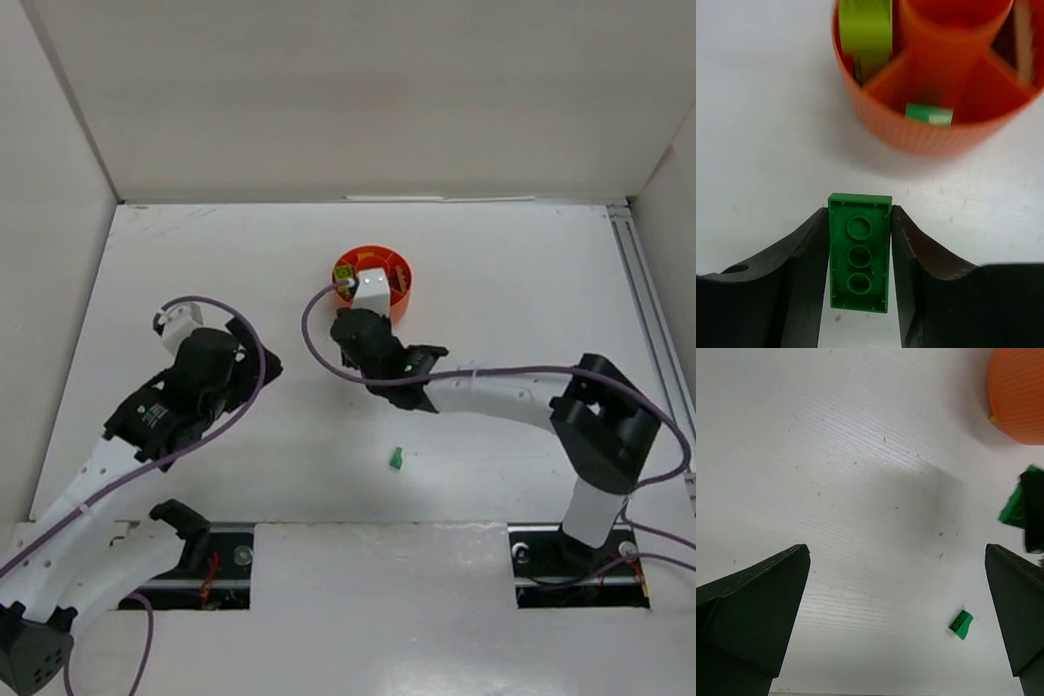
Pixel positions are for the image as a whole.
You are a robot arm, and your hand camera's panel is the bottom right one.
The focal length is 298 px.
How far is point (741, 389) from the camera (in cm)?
24.3
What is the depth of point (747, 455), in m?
0.251
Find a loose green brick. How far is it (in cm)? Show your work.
Position in the image: (960, 624)
Opposite edges: (955, 633), (970, 614)
Size in the image = √((970 - 955)² + (633 - 614)²) = 24 px
Real size ≈ 3.2 cm
Depth = focal length · real size / size in the image = 298 · 3.2 / 24 = 39.7 cm
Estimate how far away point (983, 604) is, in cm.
41.8
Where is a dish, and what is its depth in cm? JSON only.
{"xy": [1026, 401], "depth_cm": 31.0}
